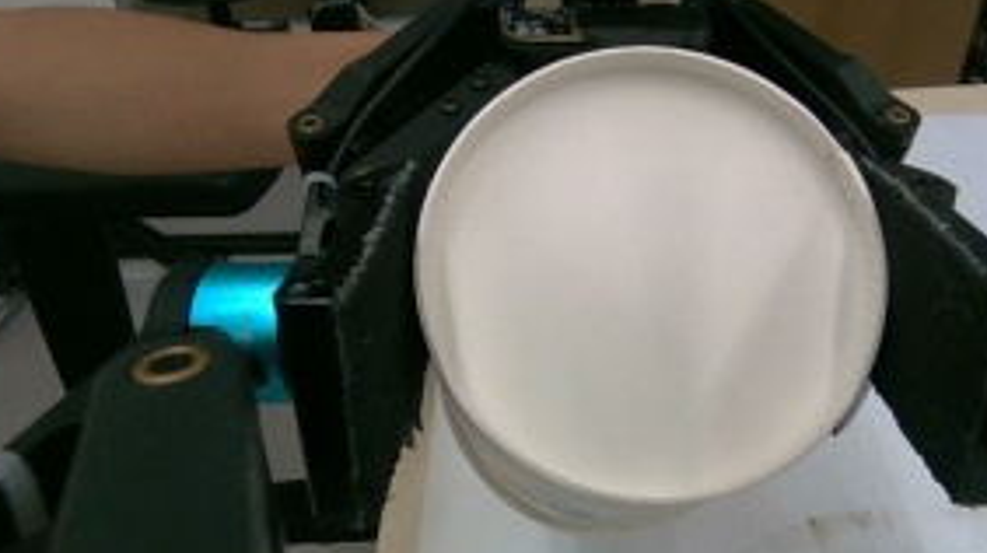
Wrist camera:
| the white paper cup - width | 5.6cm |
| lens-to-white paper cup distance | 9.2cm |
